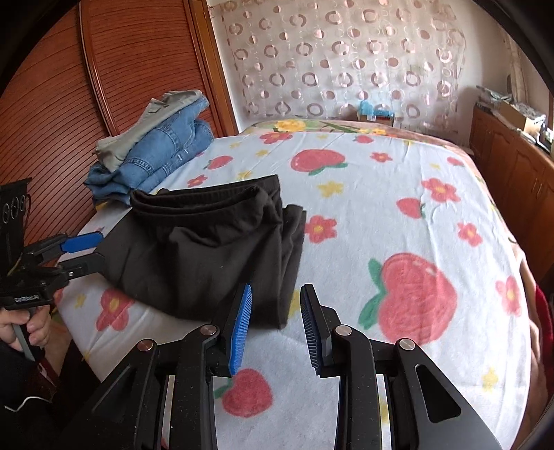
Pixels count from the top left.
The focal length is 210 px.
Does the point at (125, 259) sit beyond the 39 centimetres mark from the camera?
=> No
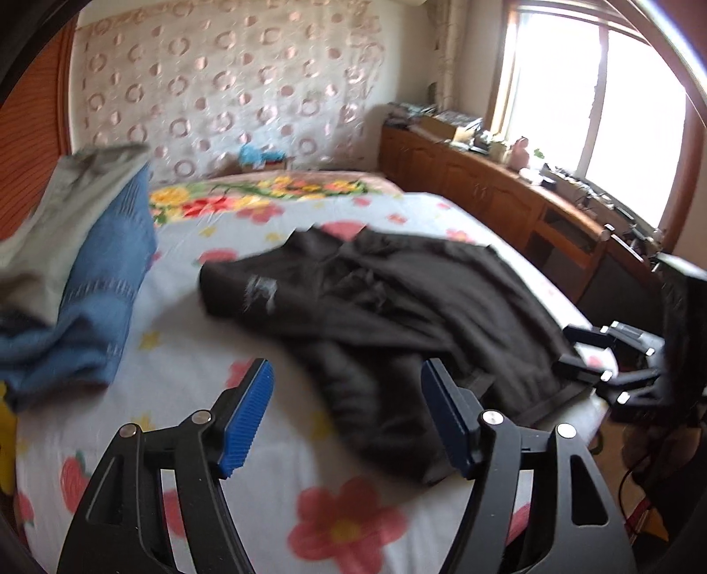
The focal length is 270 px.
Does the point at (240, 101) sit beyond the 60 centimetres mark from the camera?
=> Yes
